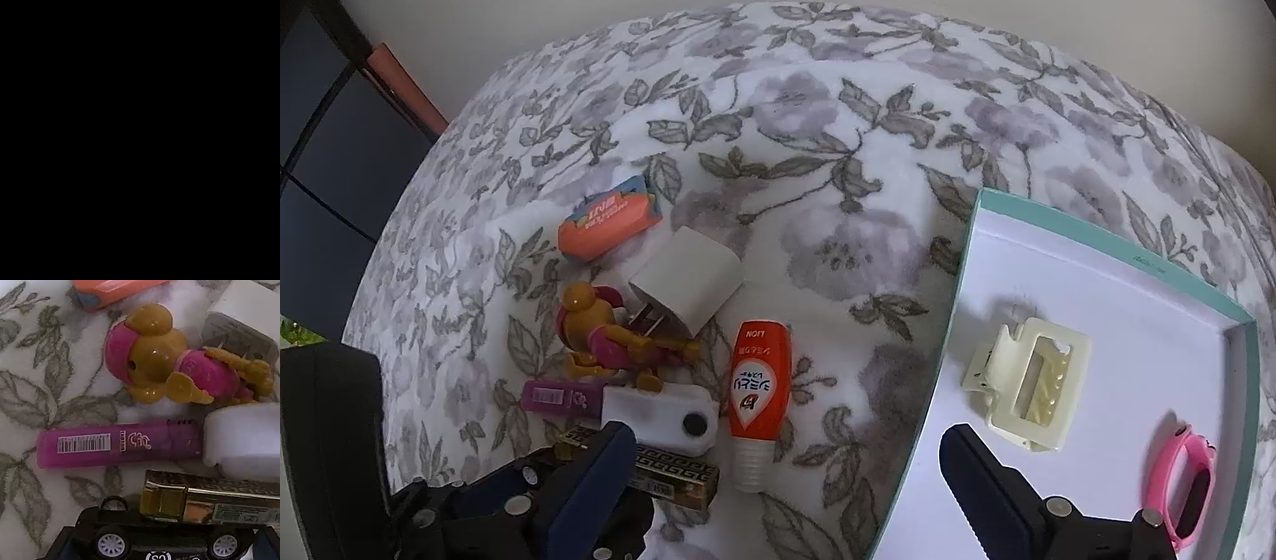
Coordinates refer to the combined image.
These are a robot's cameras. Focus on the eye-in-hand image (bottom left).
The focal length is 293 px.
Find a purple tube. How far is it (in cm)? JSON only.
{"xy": [118, 443], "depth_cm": 13.4}
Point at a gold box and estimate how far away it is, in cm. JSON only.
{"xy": [228, 506], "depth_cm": 11.2}
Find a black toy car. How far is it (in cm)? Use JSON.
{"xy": [161, 549], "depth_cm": 10.5}
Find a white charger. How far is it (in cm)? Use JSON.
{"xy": [245, 323], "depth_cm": 12.3}
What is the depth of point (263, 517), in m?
0.114
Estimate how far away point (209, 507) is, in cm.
11.1
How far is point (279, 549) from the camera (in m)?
0.095
